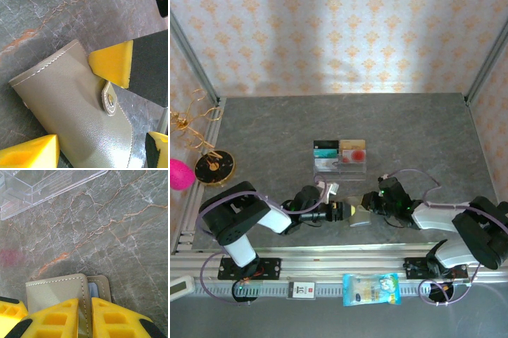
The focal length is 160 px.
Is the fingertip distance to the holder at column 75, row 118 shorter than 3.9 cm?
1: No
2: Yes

2

